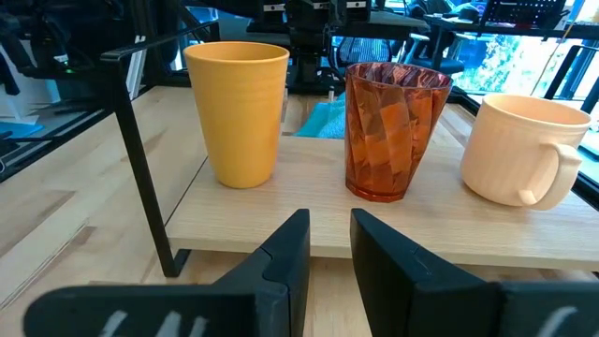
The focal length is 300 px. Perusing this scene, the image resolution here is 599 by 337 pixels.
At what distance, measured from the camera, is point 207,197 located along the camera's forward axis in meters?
0.276

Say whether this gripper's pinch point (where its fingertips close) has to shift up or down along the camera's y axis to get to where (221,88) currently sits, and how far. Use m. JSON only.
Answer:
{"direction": "up", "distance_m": 0.079}

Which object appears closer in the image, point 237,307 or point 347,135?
point 237,307

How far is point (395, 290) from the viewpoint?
0.217 feet

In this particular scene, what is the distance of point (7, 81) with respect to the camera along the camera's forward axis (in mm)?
2223

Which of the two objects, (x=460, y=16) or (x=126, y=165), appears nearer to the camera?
(x=126, y=165)

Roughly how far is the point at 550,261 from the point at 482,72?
3.887m

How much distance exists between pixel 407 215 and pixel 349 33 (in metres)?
0.881

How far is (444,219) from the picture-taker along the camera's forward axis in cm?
27.1

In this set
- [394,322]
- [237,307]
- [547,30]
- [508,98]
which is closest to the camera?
[237,307]

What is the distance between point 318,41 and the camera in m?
0.658

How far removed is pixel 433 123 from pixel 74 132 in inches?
20.70

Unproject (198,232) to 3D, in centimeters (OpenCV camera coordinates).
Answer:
(-8.4, 5.0, 23.6)

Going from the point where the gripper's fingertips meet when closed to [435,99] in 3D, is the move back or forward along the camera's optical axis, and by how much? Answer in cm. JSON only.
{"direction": "forward", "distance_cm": 12.1}

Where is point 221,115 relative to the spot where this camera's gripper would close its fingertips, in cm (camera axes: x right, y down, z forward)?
(-7.9, -6.1, 13.4)

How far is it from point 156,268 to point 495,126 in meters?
0.315

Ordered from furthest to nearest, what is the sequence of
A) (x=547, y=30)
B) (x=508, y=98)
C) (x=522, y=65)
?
1. (x=522, y=65)
2. (x=547, y=30)
3. (x=508, y=98)

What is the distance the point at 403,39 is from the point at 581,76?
350.4 cm

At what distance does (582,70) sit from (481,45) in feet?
3.620

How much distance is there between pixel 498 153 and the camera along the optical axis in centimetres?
27.1

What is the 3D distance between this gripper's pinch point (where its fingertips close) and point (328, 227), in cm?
14.5

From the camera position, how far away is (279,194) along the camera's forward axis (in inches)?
11.29

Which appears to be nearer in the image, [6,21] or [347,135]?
[347,135]

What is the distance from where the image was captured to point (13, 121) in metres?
2.439

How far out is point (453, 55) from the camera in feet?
11.194

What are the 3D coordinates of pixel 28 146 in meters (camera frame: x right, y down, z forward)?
(-0.375, -0.030, 0.405)

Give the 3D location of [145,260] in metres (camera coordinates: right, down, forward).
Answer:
(-0.136, 0.078, 0.256)
